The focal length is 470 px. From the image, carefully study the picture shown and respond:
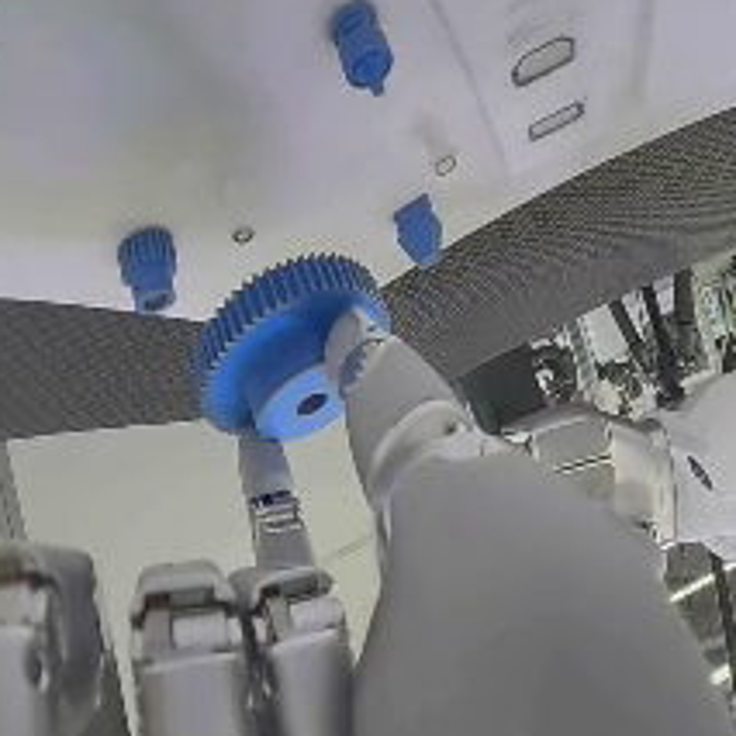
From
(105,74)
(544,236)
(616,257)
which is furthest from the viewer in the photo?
(616,257)

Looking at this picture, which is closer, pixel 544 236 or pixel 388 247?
pixel 388 247

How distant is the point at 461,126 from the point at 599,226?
0.202 meters

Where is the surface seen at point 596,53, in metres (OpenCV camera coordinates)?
(0.083, -0.102, 0.158)

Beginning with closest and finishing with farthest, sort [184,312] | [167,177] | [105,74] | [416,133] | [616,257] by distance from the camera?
[105,74] → [167,177] → [416,133] → [184,312] → [616,257]

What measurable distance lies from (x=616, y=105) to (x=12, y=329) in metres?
0.282

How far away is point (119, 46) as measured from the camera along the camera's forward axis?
0.106 m

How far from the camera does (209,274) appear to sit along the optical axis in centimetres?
22.2

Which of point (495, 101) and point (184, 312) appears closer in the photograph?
point (495, 101)

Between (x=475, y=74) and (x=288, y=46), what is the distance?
2.60 inches

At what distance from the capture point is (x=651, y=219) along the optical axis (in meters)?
0.351

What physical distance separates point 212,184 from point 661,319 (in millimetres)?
769

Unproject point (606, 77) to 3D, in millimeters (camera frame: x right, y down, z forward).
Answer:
(95, -102, 172)

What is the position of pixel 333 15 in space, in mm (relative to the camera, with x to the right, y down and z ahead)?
(-11, -83, 126)

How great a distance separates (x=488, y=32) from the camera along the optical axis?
0.141 meters

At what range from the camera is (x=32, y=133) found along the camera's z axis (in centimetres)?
11.2

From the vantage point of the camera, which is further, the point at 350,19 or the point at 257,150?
the point at 257,150

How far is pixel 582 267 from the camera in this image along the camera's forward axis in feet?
1.382

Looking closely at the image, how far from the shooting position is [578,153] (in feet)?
0.745

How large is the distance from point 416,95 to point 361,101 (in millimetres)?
21

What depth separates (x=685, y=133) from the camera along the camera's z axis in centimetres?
23.2

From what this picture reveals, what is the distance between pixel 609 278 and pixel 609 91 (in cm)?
33.2

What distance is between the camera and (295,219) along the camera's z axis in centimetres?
21.2
